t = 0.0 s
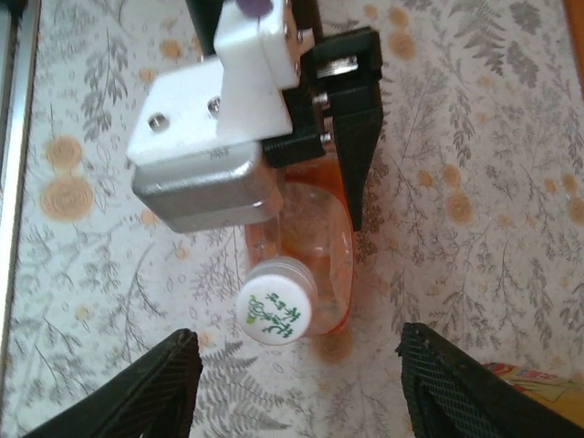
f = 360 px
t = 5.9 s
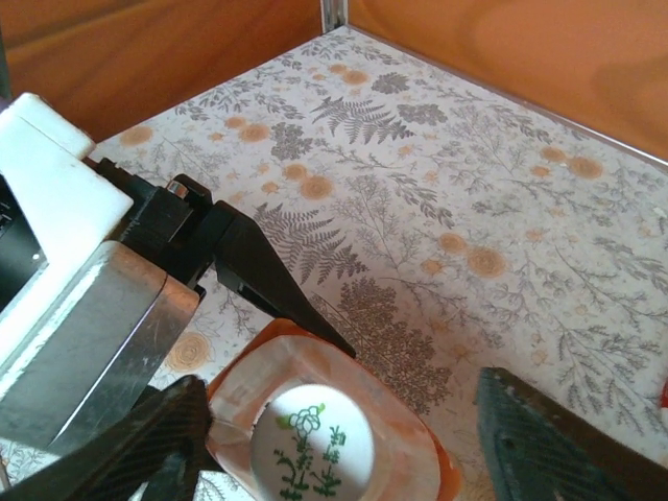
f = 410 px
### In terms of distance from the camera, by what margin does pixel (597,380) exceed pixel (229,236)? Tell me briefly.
That's about 7.5 in.

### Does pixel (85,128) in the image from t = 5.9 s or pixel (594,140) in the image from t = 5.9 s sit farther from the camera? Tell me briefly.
Pixel (85,128) in the image from t = 5.9 s is more distant.

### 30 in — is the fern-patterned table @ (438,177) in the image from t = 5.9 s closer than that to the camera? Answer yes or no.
Yes.

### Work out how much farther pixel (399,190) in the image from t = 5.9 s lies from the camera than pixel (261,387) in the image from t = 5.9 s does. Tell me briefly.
Roughly 13.3 in.

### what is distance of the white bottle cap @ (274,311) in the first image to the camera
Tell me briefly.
5.1 in or so.

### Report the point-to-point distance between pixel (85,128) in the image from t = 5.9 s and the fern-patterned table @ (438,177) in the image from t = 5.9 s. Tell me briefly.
Approximately 21.0 in.

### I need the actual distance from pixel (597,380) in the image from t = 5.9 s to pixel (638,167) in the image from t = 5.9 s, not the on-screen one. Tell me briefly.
My estimate is 11.7 in.

